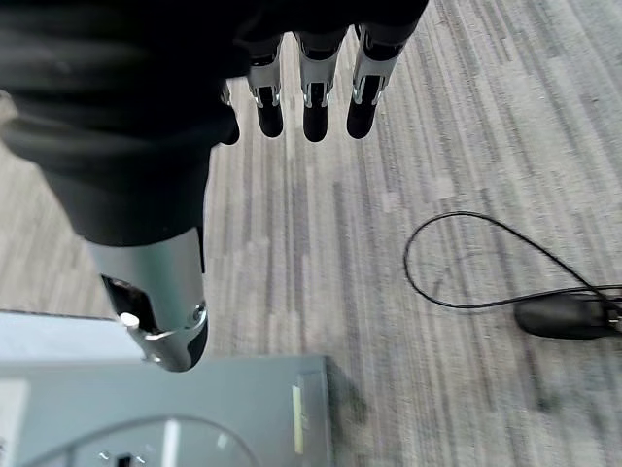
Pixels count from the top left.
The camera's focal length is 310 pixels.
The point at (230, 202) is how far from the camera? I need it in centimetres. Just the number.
86.0
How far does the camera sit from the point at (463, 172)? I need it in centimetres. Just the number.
59.1
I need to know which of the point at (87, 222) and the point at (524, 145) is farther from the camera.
point at (524, 145)
